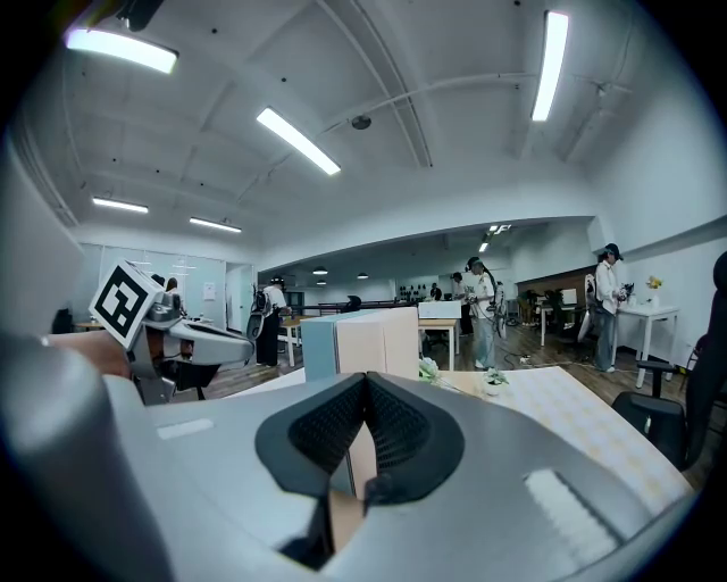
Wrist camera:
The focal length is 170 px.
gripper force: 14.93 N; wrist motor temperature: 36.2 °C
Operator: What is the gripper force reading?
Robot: 14.93 N
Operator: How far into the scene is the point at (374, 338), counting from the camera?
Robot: 18.9 cm
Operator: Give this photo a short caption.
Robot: Gripper at a table in a busy workspace
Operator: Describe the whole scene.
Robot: A grey gripper with black fingertips is in front of a table where blue and pale pink box-like or book-like objects stand upright. Behind it is a large room with white walls and long ceiling lights, where several people are standing at tables. A second gripper-like device with a black and white square marker is on the left.
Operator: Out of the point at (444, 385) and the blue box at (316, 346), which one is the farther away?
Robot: The point at (444, 385)
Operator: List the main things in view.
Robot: Grippers, upright blue and pink objects, tables, checkered tablecloth, people, office chair, flowers, ceiling lights
